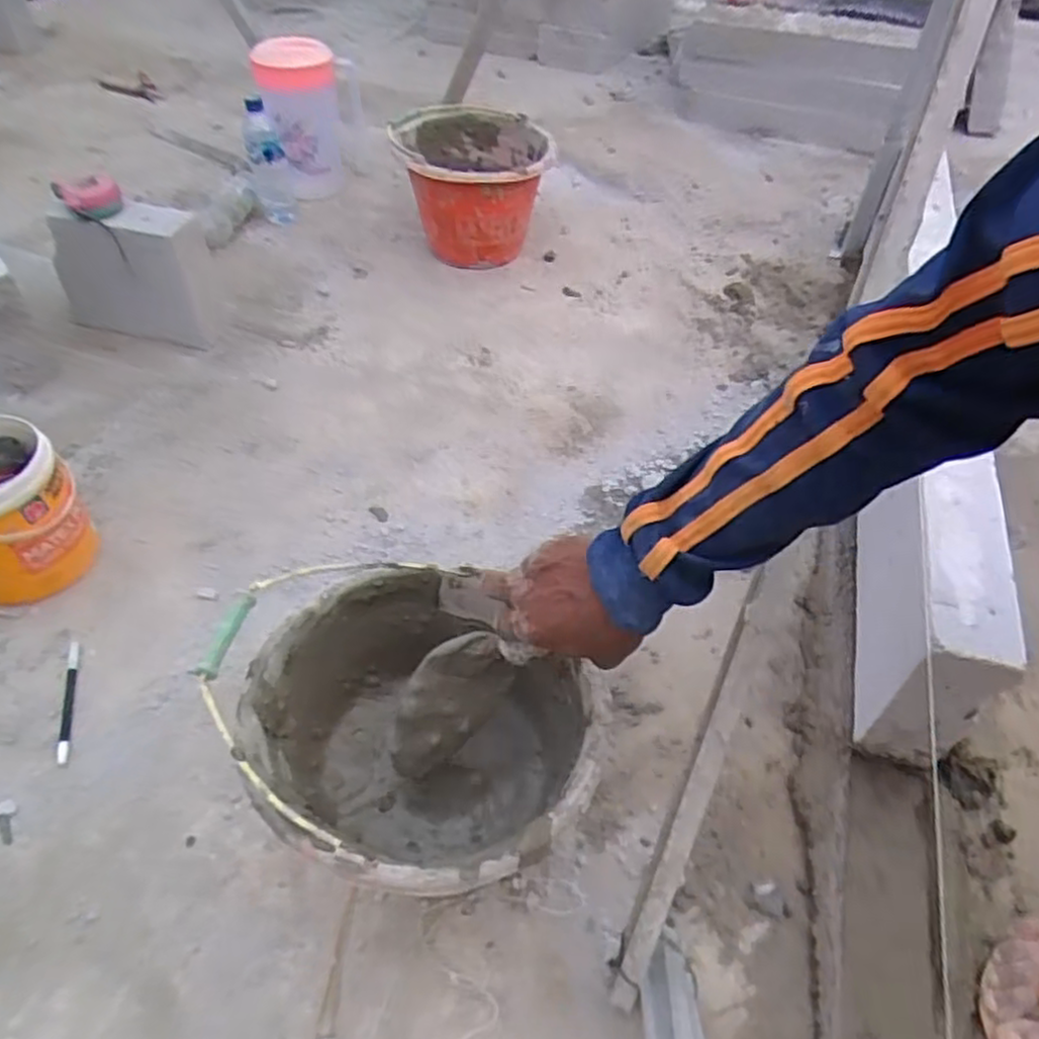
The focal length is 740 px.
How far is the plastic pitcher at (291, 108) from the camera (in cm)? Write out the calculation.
Opposite edges: (281, 36), (333, 194)
Actual span across the view ≈ 32.9 cm
Apparent span = √((333 - 281)² + (194 - 36)²) = 166 px
Distance = focal length × actual span / apparent span = 740 × 32.9 / 166 = 146.7 cm
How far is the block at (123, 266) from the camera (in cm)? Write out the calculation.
Opposite edges: (57, 275), (214, 275)
Actual span across the view ≈ 24.9 cm
Apparent span = 214 - 57 = 157 px
Distance = focal length × actual span / apparent span = 740 × 24.9 / 157 = 117.4 cm
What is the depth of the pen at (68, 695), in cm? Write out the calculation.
Opposite edges: (75, 640), (61, 766)
Actual span across the view ≈ 13.5 cm
Apparent span = √((75 - 61)² + (766 - 640)²) = 127 px
Distance = focal length × actual span / apparent span = 740 × 13.5 / 127 = 78.7 cm
